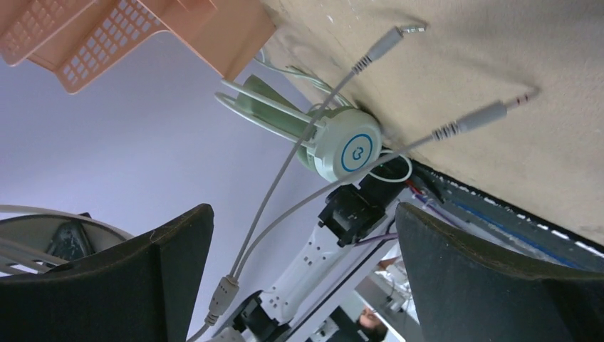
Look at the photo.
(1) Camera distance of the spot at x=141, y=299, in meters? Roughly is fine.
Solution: ~0.08 m
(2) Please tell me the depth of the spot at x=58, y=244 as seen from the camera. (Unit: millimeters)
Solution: ~257 mm
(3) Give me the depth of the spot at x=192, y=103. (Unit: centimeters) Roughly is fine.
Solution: ~67 cm
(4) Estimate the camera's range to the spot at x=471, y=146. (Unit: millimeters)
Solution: ~246 mm
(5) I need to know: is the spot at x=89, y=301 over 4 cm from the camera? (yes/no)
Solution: yes
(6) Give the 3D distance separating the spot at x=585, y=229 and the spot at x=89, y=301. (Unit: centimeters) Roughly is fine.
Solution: ~29 cm
